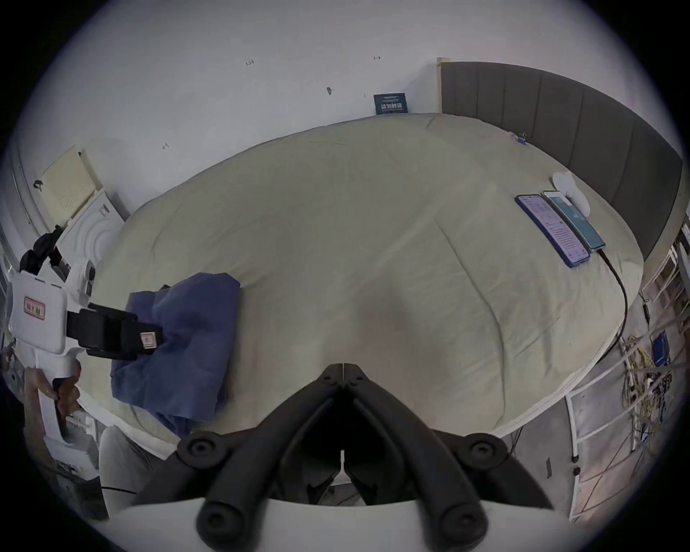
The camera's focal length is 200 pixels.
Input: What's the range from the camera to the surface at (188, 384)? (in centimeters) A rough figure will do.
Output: Roughly 13 cm.
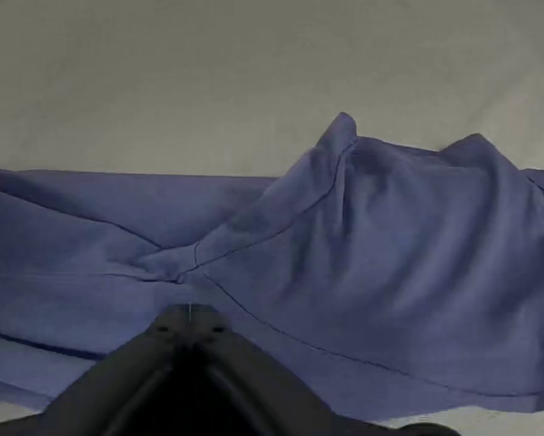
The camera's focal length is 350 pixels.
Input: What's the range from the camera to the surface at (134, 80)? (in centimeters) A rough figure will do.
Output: Roughly 29 cm.
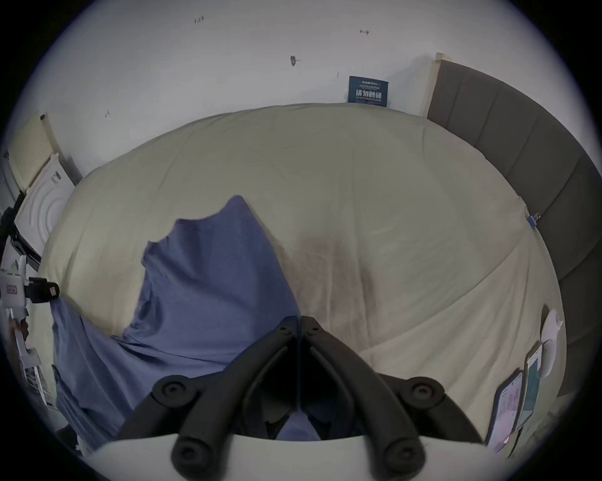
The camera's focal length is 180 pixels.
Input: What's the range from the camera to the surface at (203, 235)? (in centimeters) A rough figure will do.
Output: Roughly 20 cm.
